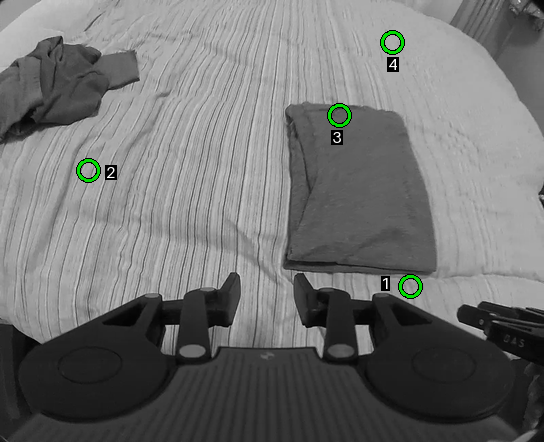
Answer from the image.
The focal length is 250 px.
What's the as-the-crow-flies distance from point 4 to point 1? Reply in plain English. The distance from point 4 to point 1 is 69.1 centimetres.
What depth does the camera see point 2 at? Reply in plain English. Measured from the camera, point 2 is 28.5 centimetres away.
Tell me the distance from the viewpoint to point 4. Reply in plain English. Looking through the camera, point 4 is about 55.1 centimetres away.
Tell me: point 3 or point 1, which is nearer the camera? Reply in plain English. Depth-wise, of point 3 and point 1, the nearer is point 1.
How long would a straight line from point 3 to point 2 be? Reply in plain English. The Euclidean distance from point 3 to point 2 measures 39.6 centimetres.
